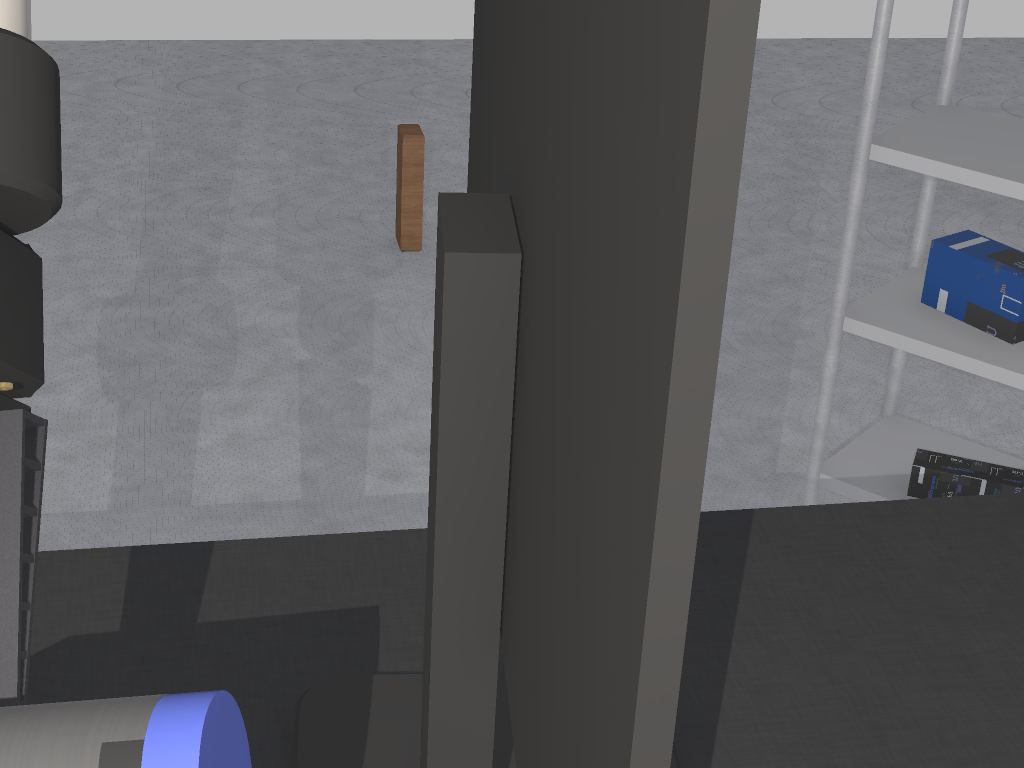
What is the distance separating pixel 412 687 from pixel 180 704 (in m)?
0.34

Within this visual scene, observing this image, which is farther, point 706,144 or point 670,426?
point 670,426

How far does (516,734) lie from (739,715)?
0.25m

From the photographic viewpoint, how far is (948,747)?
0.77 metres

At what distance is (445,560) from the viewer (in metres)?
0.59

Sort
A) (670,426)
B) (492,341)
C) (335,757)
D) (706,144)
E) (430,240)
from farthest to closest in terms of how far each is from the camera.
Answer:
(430,240)
(335,757)
(492,341)
(670,426)
(706,144)

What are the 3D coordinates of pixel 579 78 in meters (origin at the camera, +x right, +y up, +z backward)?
(0.017, 0.076, -0.412)

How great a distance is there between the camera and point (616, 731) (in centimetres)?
34.3

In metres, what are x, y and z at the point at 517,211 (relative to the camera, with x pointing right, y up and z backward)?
(0.002, 0.059, -0.573)

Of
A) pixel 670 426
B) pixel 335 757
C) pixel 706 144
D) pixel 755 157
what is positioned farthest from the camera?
pixel 755 157

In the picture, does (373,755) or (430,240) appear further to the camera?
(430,240)

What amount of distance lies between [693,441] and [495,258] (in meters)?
0.26

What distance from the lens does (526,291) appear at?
53.9 cm

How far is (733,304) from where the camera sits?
10.828 feet

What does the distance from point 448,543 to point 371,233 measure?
2.98 meters

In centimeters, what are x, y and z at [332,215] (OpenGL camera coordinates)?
(-39.0, 36.6, -361.8)

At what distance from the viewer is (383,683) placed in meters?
0.77

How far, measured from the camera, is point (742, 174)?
13.086 feet

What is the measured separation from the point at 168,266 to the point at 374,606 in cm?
258.0

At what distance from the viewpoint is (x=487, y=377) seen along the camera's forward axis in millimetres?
561

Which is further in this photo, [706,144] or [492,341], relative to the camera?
[492,341]

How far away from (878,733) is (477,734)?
236 millimetres

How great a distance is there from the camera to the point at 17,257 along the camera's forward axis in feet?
1.65
